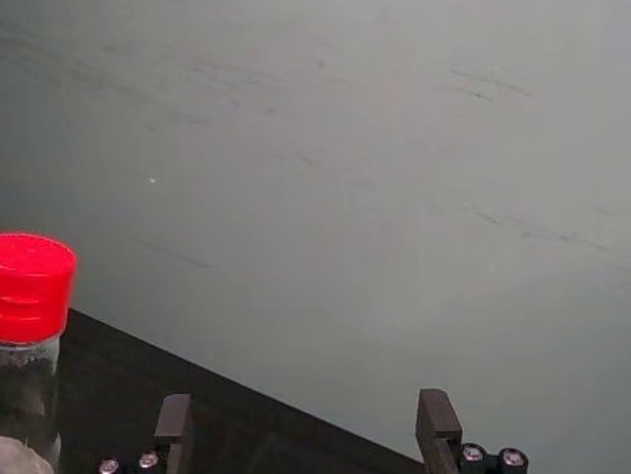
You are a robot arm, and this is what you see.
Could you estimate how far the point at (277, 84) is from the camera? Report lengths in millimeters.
Somewhere near 660 mm.
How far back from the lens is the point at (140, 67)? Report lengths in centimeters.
The camera is 68.9 cm from the point at (140, 67).
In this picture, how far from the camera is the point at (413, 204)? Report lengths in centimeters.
Close to 66.2 cm.
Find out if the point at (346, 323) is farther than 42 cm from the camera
Yes
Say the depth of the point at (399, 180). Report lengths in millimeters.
Its depth is about 658 mm.
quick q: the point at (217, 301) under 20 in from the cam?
No
